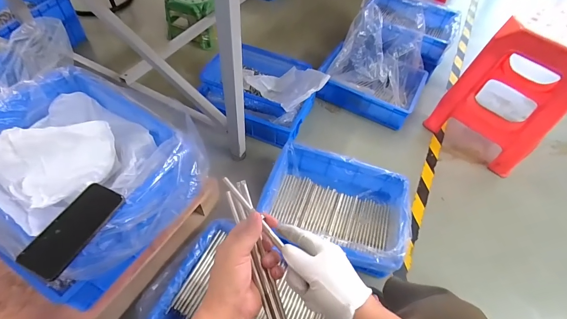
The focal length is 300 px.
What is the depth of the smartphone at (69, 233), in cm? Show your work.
Opposite edges: (32, 271), (113, 190)
Actual size parallel to the image plane ≈ 19.1 cm
Apparent size = √((113 − 32)² + (271 − 190)²) = 115 px
Depth = focal length × actual size / apparent size = 300 × 19.1 / 115 = 49.8 cm
